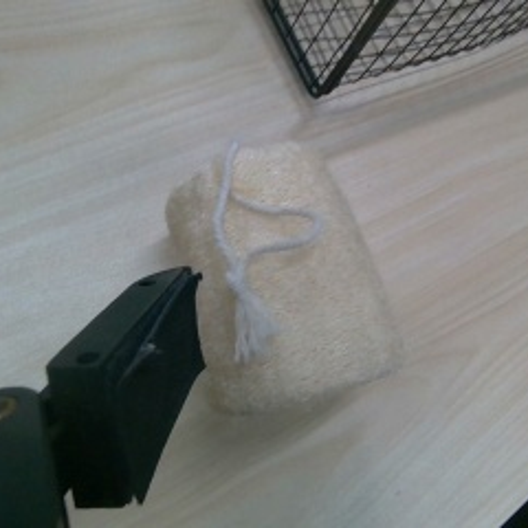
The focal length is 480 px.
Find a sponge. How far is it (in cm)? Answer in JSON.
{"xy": [322, 346], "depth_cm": 13.2}
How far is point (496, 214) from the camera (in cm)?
24.8
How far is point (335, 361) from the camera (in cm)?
13.3
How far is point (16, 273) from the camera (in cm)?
16.1
